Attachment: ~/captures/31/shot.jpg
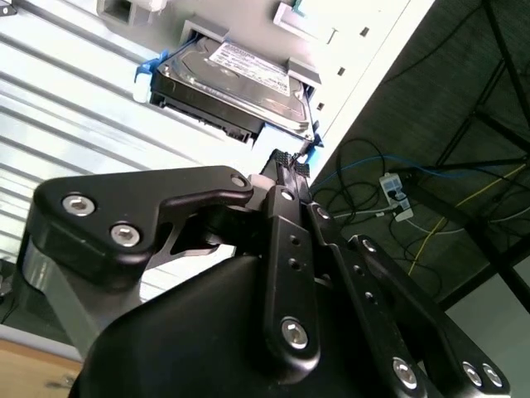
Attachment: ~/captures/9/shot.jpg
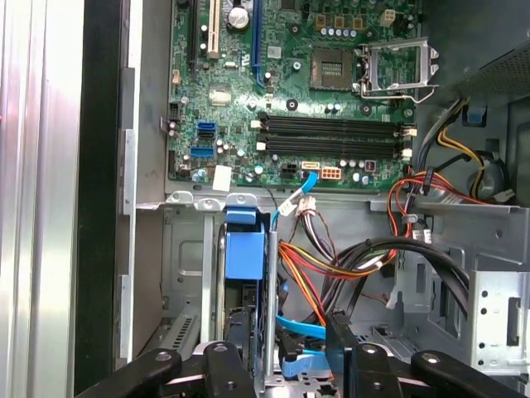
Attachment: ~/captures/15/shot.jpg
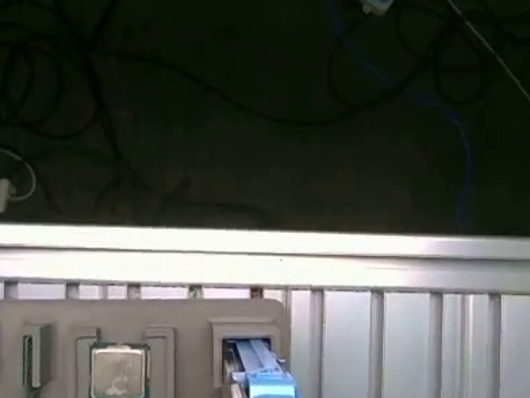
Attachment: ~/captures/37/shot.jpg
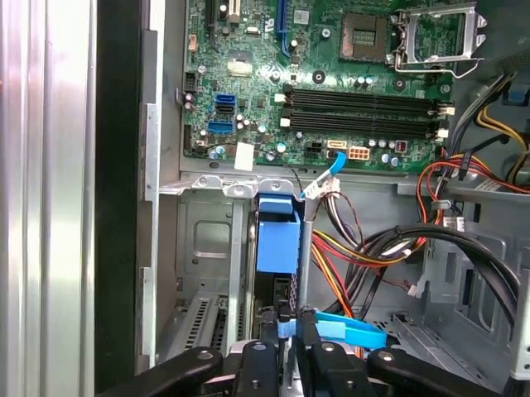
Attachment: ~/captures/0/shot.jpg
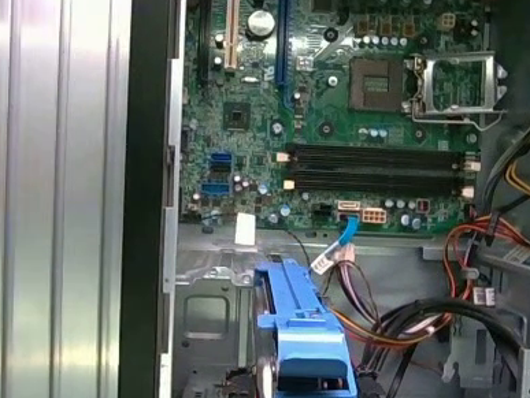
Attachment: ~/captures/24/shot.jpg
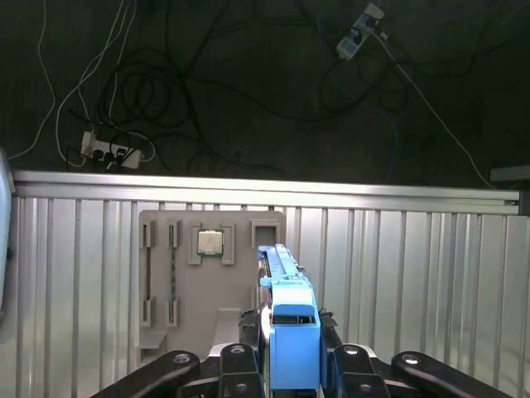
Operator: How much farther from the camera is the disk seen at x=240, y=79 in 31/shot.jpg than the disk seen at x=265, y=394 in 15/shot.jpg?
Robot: 3.2 centimetres
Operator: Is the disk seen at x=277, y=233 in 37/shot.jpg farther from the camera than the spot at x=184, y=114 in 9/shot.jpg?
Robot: nope
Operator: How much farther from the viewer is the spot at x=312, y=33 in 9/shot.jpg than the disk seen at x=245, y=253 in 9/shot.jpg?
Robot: approximately 14.4 centimetres
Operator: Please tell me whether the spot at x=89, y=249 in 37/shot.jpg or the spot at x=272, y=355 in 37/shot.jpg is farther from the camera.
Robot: the spot at x=89, y=249 in 37/shot.jpg
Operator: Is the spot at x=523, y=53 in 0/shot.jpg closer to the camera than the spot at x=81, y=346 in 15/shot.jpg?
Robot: nope
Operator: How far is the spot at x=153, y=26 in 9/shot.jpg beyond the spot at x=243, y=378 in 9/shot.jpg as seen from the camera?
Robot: approximately 17.6 centimetres
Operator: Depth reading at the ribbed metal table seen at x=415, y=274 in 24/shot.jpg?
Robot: approximately 49.2 centimetres
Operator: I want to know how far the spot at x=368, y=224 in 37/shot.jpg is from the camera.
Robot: approximately 32.9 centimetres
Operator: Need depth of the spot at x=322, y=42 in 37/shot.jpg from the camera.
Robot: approximately 30.0 centimetres
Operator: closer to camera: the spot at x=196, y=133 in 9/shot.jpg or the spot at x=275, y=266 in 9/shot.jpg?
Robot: the spot at x=275, y=266 in 9/shot.jpg
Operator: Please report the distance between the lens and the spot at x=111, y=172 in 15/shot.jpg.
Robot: approximately 116.5 centimetres
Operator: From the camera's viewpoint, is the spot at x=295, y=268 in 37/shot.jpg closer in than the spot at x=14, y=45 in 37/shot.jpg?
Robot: yep
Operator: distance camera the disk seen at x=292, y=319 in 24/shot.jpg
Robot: approximately 14.0 centimetres
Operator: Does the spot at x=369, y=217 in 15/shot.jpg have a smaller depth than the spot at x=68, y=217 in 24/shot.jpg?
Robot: nope
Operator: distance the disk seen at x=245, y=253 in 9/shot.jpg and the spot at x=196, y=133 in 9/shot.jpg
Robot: approximately 17.9 centimetres
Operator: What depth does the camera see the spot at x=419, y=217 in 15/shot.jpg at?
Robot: approximately 123.3 centimetres
